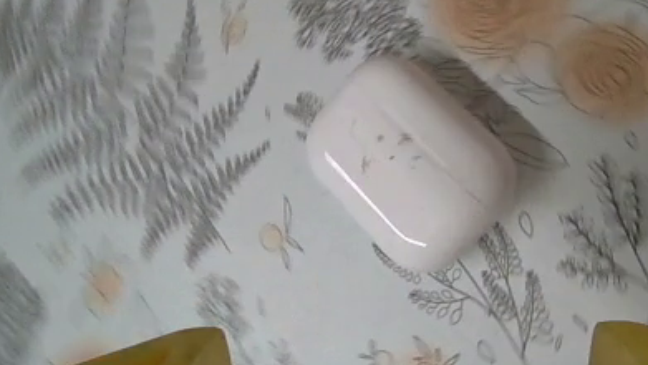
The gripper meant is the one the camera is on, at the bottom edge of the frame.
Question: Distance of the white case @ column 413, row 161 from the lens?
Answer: 17.5 cm

